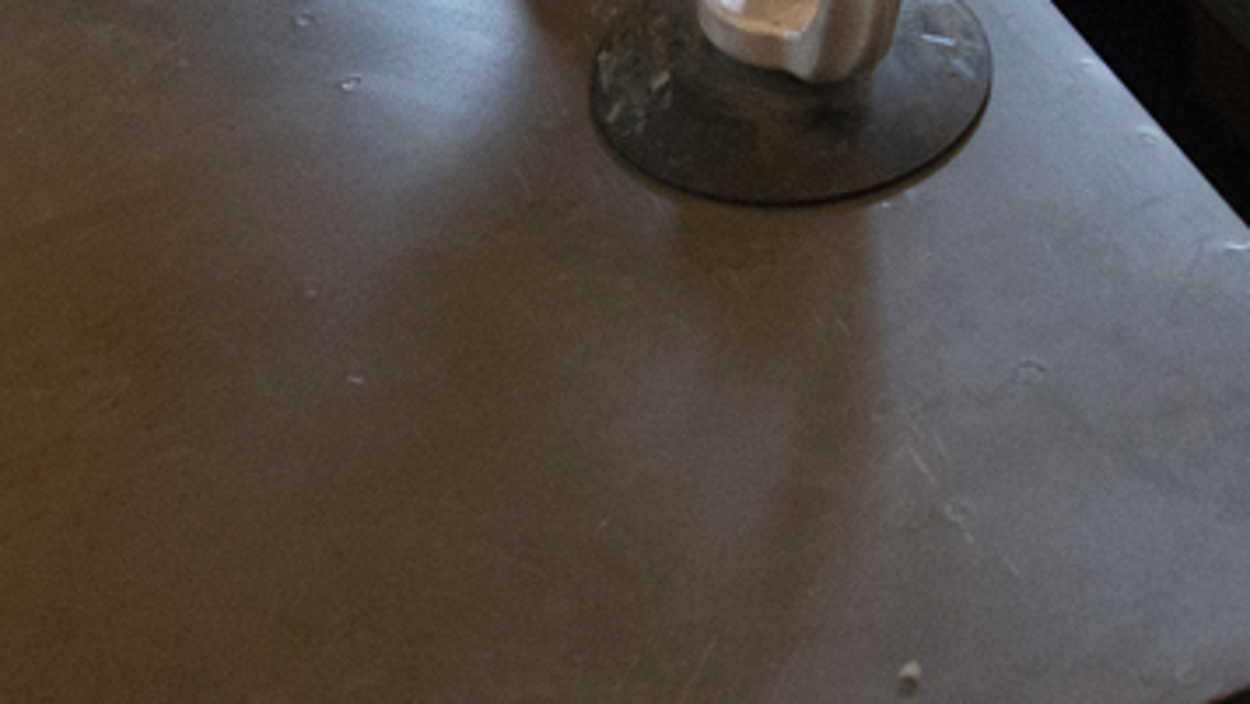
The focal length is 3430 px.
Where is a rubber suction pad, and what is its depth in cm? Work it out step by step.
Pixel: (782, 113)
Endpoints: (593, 106), (985, 99)
Span in the image = √((985 − 593)² + (106 − 99)²) = 392 px
Real span ≈ 11.9 cm
Depth = focal length × real span ÷ span in the image = 3430 × 11.9 ÷ 392 = 104.1 cm
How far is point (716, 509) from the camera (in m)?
0.933
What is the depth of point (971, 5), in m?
1.087
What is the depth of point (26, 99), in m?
1.075
